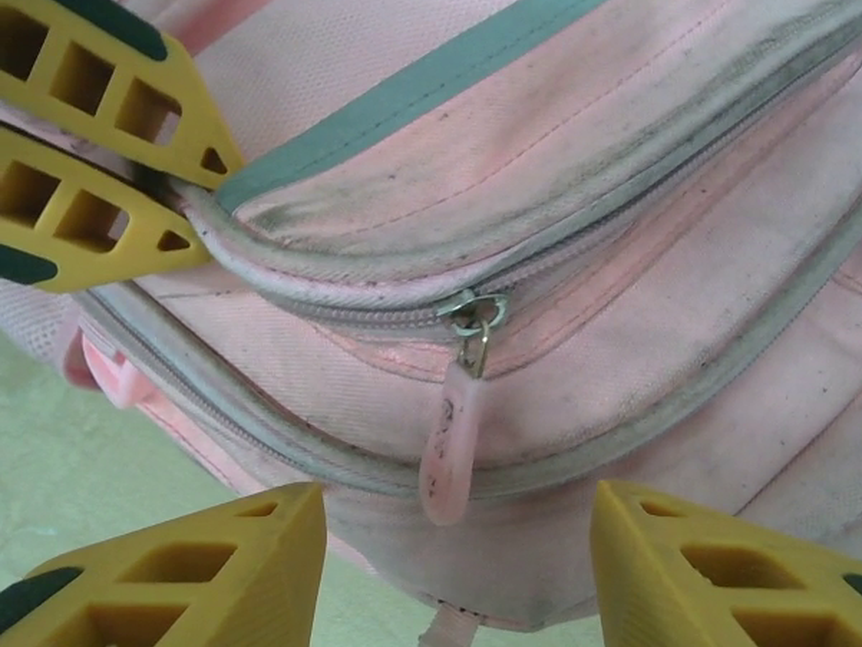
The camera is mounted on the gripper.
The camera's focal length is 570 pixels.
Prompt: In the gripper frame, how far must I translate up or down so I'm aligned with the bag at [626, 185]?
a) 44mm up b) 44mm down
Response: a

